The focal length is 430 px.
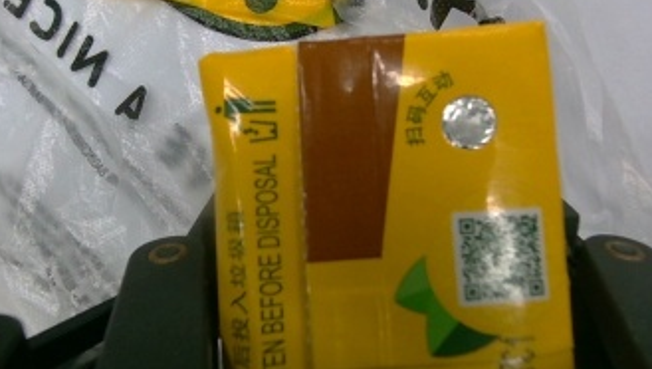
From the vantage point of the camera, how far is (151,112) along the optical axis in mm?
157

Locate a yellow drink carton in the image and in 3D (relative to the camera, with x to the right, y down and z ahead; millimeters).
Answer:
(393, 213), at (10, 4, 66)

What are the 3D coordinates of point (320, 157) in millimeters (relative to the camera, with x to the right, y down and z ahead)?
(-1, -4, 67)

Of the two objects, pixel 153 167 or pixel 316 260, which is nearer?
pixel 316 260

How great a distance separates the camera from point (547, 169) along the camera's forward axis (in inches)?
2.54

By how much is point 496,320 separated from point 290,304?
0.031 metres

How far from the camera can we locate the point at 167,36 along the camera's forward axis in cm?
15.7

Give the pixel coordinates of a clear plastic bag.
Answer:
(56,143)

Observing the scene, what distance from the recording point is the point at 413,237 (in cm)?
6.5

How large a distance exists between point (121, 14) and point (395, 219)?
144 millimetres

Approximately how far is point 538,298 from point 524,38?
0.131ft

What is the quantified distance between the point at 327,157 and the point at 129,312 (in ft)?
0.119

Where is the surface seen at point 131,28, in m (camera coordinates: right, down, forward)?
(-0.071, -0.057, 0.159)

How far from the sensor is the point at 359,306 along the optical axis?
0.217ft

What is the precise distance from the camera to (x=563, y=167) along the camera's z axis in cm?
14.3

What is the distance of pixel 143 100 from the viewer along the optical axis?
0.157 m

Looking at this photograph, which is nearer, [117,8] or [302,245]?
[302,245]

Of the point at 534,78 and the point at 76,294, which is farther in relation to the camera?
the point at 76,294

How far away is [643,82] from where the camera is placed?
14.4cm
